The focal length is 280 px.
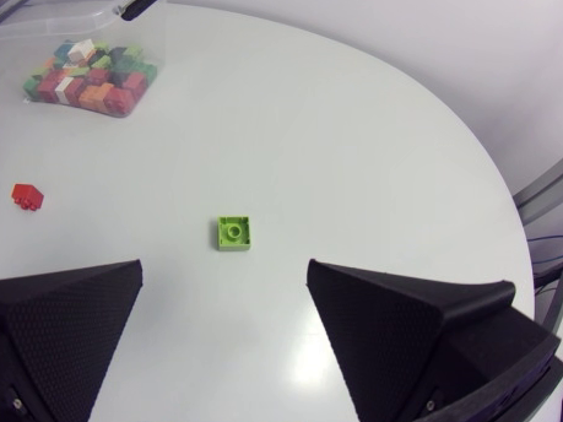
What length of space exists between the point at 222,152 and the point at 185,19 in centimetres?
36.1

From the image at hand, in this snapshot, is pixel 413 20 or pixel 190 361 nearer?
pixel 190 361

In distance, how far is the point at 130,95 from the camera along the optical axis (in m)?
0.31

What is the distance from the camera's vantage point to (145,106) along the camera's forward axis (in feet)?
1.12

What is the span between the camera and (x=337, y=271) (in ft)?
0.30

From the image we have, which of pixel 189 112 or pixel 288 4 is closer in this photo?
pixel 189 112

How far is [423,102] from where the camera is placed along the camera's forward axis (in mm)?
479

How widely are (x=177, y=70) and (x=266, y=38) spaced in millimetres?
192

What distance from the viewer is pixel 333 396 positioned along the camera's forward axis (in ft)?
0.82

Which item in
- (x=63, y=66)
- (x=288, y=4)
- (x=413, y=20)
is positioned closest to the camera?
(x=63, y=66)

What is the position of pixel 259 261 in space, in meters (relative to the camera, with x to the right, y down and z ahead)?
(-0.022, 0.054, 0.292)

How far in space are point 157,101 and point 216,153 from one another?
0.13m

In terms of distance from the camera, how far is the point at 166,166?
1.022 ft

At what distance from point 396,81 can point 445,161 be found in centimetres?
18.9

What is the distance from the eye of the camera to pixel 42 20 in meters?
0.15

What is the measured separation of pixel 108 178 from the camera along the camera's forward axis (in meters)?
0.29

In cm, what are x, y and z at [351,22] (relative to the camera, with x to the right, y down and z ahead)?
(16.4, -37.9, 47.0)

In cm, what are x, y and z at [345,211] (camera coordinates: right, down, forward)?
(7.9, 0.1, 33.8)

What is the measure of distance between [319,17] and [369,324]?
0.59 meters

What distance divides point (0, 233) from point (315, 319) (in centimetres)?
40.6

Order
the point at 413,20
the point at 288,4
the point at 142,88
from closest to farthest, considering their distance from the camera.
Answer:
1. the point at 142,88
2. the point at 413,20
3. the point at 288,4

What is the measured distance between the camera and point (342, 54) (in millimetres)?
484

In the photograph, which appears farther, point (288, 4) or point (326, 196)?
point (288, 4)
